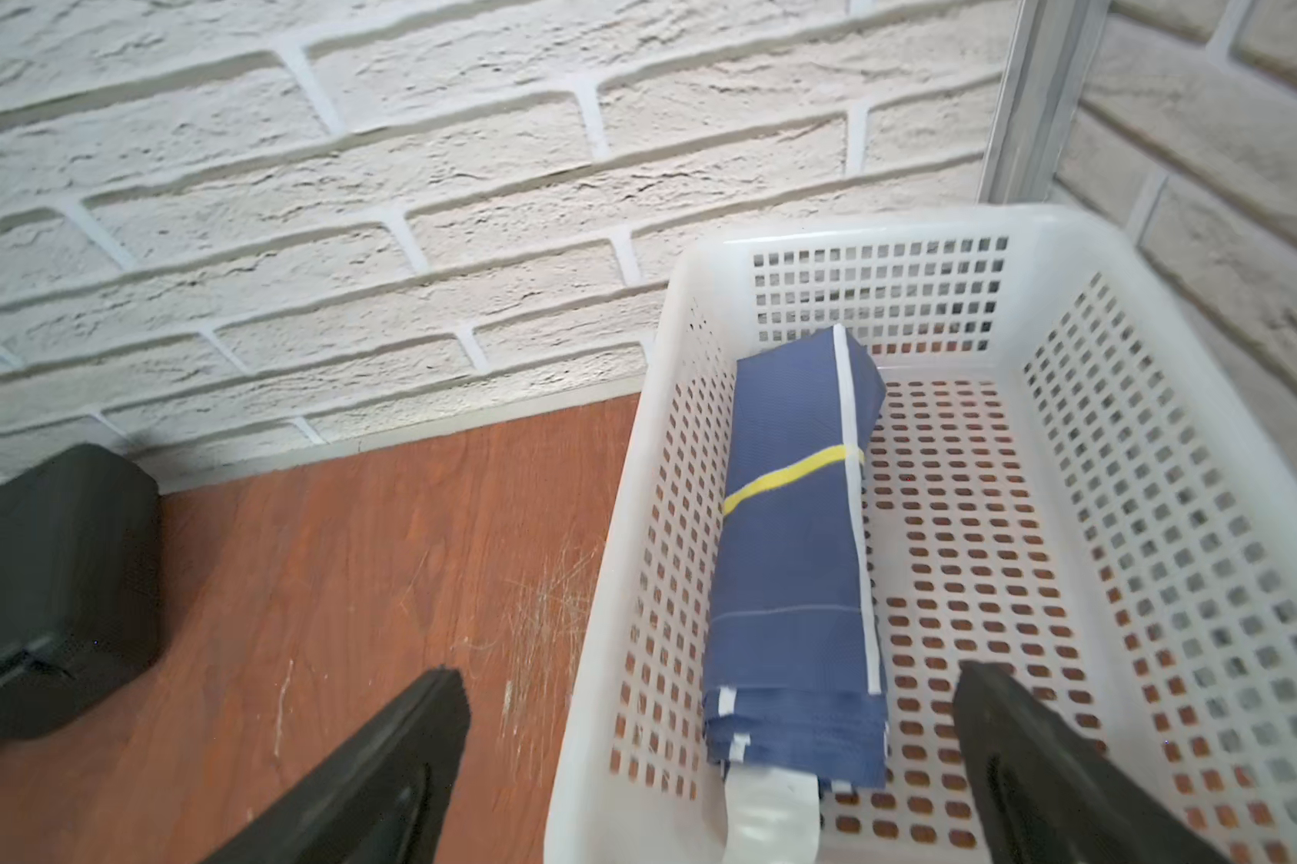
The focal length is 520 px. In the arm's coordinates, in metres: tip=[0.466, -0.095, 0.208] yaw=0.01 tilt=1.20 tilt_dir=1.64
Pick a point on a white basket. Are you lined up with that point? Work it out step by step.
White basket: pixel (1099, 535)
Spot straight below the gripper: (779, 810)
Offset right in the image ≈ 0.176 m
Offset up in the image ≈ 0.111 m
Image right, in the arm's axes = (cos(yaw), sin(yaw)) = (cos(0.01), sin(0.01)) = (1.000, 0.010)
Image up, in the arm's axes = (-sin(yaw), cos(yaw)) = (-0.010, 1.000)
Move = offset right · image right + offset up · image up = 0.176 · (1.000, 0.010) + 0.111 · (-0.010, 1.000) = (0.175, 0.113) m
Goal = tip + move = (0.466, -0.095) + (0.175, 0.113) = (0.641, 0.018) m
Length of the move = √(0.175² + 0.113²) = 0.208 m
Lined up (within 0.02 m)? 0.208 ≥ 0.02, so no
